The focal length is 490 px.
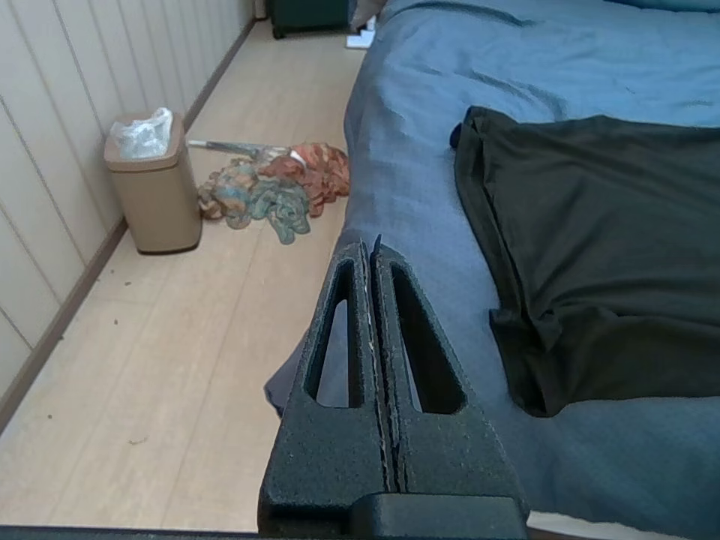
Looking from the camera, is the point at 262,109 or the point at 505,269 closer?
the point at 505,269

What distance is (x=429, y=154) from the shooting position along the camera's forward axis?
2.048 ft

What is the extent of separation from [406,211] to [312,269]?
0.700 m

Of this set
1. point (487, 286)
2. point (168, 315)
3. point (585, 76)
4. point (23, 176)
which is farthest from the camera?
point (168, 315)

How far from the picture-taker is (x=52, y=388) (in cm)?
100.3

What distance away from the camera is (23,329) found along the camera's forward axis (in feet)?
3.208

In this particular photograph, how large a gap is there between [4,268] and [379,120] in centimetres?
78.3

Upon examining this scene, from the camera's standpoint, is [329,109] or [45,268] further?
[329,109]

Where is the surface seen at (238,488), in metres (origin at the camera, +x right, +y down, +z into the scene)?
(-0.226, 0.404, 0.880)

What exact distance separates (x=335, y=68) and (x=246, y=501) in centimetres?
150.1

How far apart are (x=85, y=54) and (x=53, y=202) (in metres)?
0.340

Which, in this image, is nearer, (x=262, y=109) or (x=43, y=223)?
(x=43, y=223)

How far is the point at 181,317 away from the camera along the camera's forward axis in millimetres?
1128

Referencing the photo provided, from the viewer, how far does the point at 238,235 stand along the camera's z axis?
1311 mm

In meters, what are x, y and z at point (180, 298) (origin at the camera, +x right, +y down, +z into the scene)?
(-0.441, 0.070, 1.165)

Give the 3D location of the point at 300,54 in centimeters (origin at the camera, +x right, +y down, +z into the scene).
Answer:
(-23.4, -83.2, 187.5)

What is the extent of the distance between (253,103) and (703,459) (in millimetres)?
1572

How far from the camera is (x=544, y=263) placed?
1.615 ft

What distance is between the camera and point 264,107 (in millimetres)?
1646

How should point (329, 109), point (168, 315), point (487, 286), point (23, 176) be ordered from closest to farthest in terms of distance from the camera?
1. point (487, 286)
2. point (23, 176)
3. point (168, 315)
4. point (329, 109)

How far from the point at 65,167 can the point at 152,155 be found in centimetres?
19.1

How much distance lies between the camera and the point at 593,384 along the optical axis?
0.442 m

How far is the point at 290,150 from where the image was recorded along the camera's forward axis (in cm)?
133.3
